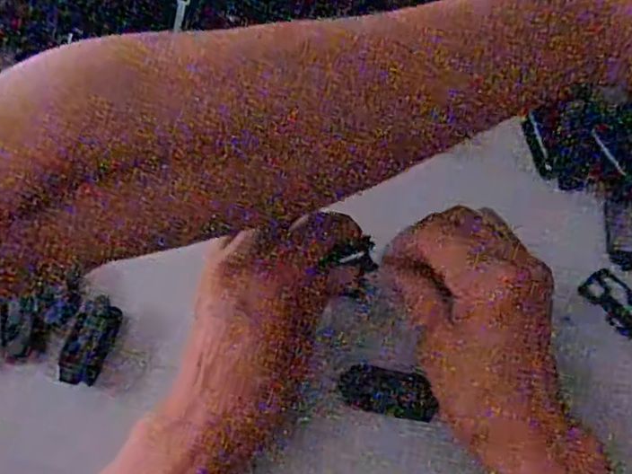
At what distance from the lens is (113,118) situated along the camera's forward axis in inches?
10.31

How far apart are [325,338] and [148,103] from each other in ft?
0.480

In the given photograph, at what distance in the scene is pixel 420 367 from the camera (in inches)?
13.49

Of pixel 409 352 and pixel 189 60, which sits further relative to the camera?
pixel 409 352

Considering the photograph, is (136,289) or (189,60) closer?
(189,60)

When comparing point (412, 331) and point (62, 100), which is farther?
point (412, 331)

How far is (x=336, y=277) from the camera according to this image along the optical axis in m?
0.332

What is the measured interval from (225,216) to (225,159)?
0.027 m

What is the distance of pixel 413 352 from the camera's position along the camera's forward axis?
0.341 m

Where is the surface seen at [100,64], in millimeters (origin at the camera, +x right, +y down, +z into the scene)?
(-81, -66, 246)

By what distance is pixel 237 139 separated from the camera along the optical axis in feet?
0.959

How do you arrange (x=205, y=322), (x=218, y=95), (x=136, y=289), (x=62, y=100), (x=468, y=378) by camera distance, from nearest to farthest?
1. (x=62, y=100)
2. (x=218, y=95)
3. (x=205, y=322)
4. (x=468, y=378)
5. (x=136, y=289)

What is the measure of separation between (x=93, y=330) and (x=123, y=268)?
0.040 m

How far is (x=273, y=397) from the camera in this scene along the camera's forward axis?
0.324 m

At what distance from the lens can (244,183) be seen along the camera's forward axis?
300 millimetres

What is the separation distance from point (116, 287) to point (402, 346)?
169 millimetres

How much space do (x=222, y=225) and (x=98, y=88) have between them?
0.084 metres

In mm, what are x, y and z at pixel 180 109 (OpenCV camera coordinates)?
(-58, -54, 276)

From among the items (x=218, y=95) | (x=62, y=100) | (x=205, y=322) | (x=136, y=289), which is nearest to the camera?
(x=62, y=100)

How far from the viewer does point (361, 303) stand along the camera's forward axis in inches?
13.28

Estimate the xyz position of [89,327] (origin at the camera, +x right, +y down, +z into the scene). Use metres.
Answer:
(-0.131, 0.052, 0.376)

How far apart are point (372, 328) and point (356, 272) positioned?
0.102 feet

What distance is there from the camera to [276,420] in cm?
32.5
